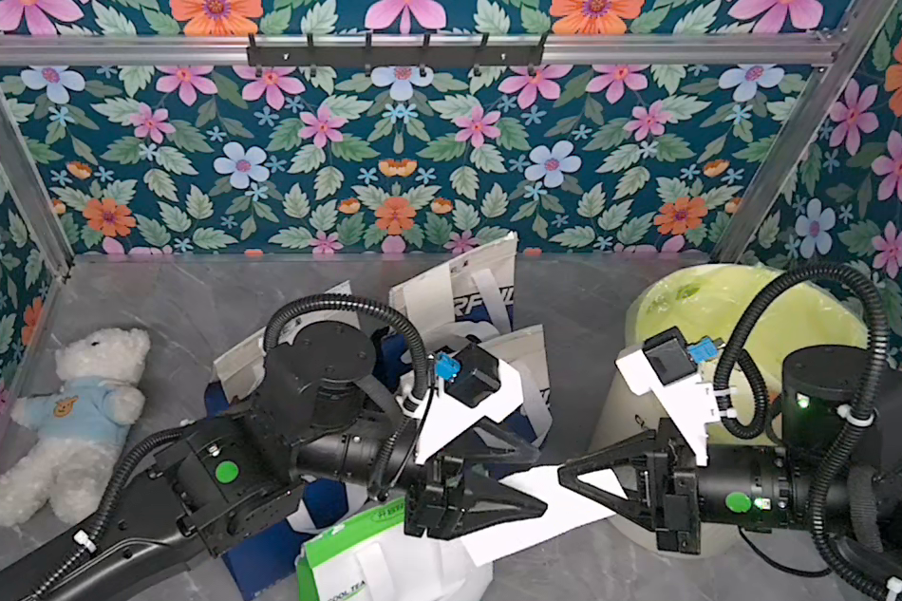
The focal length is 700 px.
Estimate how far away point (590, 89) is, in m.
1.02
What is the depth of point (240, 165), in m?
1.12
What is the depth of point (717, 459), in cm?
48.5
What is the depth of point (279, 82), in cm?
100.9
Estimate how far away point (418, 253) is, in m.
1.26
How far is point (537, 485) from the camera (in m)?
0.56
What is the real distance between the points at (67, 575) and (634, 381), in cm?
39.7
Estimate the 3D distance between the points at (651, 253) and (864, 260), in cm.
36.6
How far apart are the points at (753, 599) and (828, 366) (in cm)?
56.3
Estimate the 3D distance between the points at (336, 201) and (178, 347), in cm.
35.6
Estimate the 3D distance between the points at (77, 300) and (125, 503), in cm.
80.5
